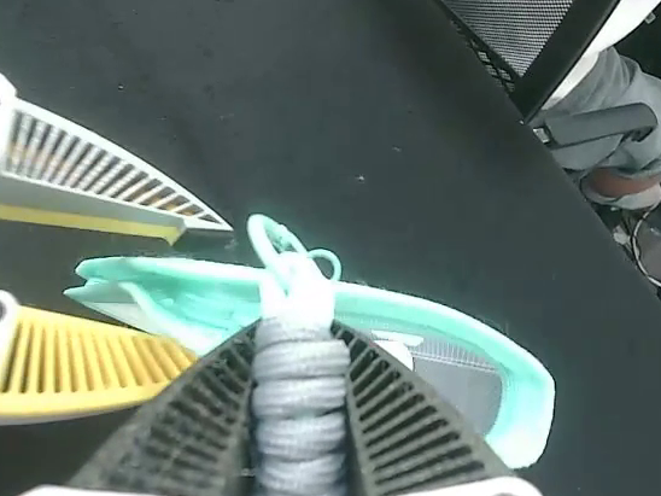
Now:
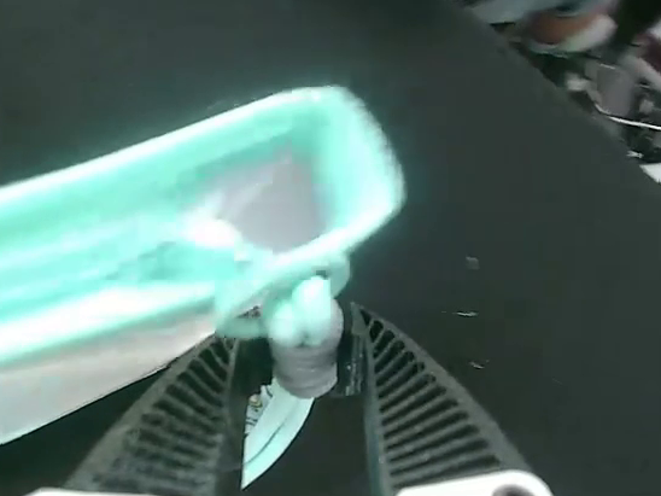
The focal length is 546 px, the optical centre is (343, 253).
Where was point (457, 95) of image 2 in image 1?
[532, 225]
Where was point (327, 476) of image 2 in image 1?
hidden
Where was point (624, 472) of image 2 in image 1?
out of view
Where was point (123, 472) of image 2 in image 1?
on the gripper
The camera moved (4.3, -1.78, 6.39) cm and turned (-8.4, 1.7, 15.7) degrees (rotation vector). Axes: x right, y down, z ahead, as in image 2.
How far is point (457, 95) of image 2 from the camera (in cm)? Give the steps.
Same point in image 1: (532, 225)
Lens distortion: small
Corrected for the turn = (532, 225) rotated by (8.4, -1.7, -15.7) degrees = (493, 96)
Parallax in x = 493 − 457 = 36 px
Pixels from centre = 493 − 343 = 150 px
Depth = (focal length × move right − pixels from centre × move ahead) ÷ parallax = (546 × 4.3 − 150 × 6.39) ÷ 36 = (2347.8 − 958.5) ÷ 36 = 1389.3 ÷ 36 = 38.6 cm
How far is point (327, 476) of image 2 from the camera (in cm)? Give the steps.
Same point in image 1: hidden, so can't triangulate
Depth ≈ 28.0 cm
